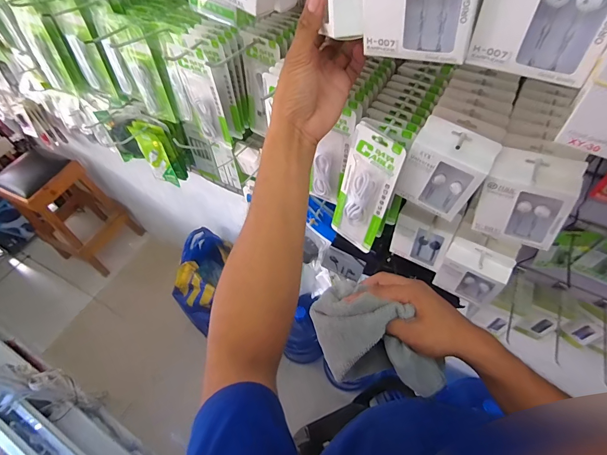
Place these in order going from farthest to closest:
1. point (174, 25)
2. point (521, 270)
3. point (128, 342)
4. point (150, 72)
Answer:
point (128, 342), point (521, 270), point (150, 72), point (174, 25)

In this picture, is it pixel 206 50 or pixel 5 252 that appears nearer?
pixel 206 50

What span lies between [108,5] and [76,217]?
6.319 feet

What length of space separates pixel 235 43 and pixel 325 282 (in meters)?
0.78

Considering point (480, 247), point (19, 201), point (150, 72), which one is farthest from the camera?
point (19, 201)

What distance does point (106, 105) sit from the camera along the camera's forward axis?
960mm

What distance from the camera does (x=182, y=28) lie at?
58.0cm

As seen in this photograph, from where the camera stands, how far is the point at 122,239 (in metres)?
2.14

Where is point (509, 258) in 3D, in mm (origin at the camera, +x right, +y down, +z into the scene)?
(306, 46, 505)

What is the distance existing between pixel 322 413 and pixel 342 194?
152.9 cm

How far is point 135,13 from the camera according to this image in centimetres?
63.9

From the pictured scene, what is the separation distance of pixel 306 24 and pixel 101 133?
890 mm

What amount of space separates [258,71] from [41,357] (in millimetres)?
1932

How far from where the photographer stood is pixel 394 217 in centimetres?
57.6

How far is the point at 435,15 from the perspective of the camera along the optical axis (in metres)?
0.28

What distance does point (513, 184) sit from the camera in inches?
15.16

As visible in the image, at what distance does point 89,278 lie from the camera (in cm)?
229.8

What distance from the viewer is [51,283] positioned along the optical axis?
2250 mm

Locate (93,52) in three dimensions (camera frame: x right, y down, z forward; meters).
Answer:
(-0.433, -0.362, 0.712)

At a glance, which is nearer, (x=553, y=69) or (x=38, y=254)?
(x=553, y=69)

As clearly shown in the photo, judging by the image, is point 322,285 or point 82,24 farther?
point 322,285

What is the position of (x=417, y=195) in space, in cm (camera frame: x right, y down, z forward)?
(15.6, -4.4, 46.5)

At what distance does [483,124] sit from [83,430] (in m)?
1.71
